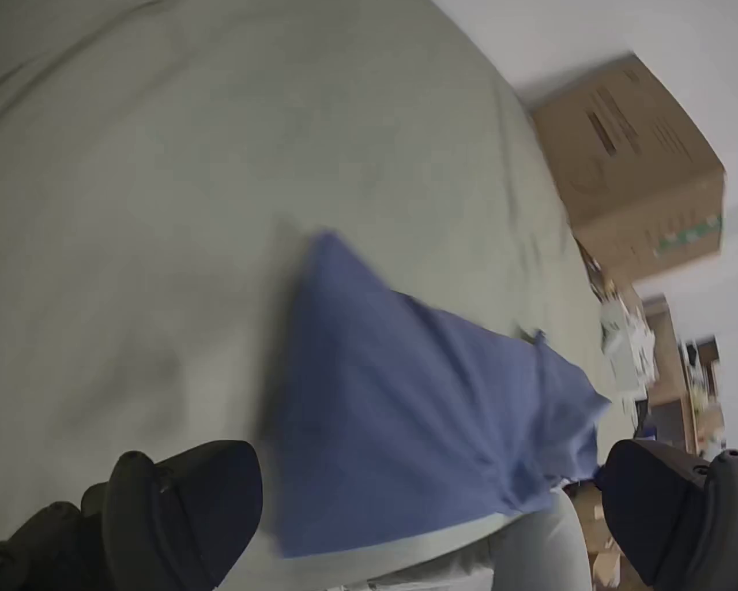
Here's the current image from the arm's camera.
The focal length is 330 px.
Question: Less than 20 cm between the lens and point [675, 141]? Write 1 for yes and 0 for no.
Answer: 0

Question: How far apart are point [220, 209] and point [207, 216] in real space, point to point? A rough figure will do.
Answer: Approximately 1 cm

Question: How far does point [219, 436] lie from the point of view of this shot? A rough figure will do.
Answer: Approximately 13 cm

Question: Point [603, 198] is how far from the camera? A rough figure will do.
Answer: Approximately 72 cm

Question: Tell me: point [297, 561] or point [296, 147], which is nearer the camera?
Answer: Point [297, 561]

